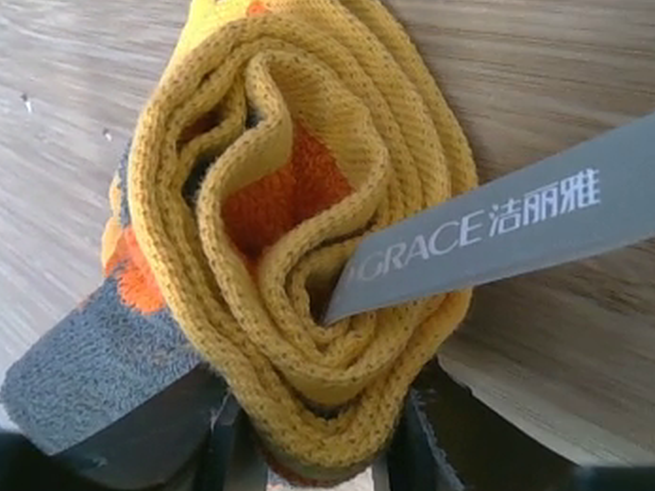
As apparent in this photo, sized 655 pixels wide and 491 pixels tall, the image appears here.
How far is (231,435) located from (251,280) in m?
0.025

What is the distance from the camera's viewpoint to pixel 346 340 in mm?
105

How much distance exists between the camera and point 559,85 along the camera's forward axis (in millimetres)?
108

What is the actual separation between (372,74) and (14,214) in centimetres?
26.3

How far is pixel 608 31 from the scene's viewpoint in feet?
0.327

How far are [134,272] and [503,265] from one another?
0.216ft

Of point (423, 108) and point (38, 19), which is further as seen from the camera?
point (38, 19)

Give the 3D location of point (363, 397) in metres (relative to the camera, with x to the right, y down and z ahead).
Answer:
(0.005, 0.022, 0.109)

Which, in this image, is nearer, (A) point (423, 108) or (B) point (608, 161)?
(B) point (608, 161)

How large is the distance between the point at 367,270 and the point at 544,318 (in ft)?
0.123

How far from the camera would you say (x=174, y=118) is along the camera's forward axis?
11.2 centimetres

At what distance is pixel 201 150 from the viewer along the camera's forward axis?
114 millimetres

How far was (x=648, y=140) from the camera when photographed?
69mm

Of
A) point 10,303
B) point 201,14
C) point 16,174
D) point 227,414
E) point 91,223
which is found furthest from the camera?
point 10,303

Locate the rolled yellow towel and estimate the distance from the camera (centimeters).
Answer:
[295,229], 10.9 centimeters

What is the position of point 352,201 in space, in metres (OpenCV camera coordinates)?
(0.004, -0.007, 0.112)

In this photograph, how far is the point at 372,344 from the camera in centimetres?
10.8

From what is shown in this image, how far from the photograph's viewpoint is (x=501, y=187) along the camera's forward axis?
8.5 cm
